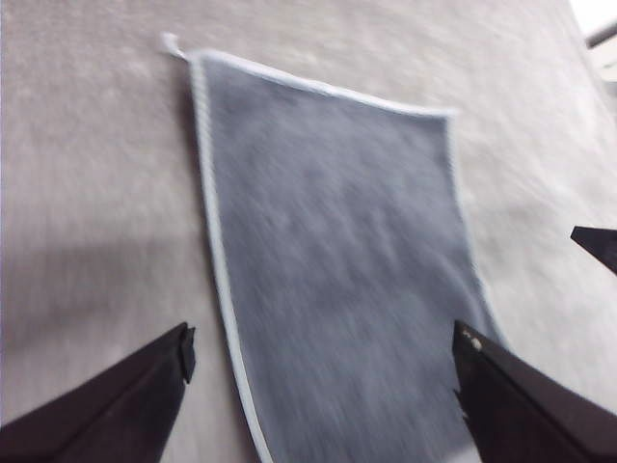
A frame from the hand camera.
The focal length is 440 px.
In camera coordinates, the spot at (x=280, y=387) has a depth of 21.3 centimetres.
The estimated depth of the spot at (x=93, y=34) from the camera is 20.5 centimetres.
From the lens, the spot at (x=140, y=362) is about 9.8 centimetres away.
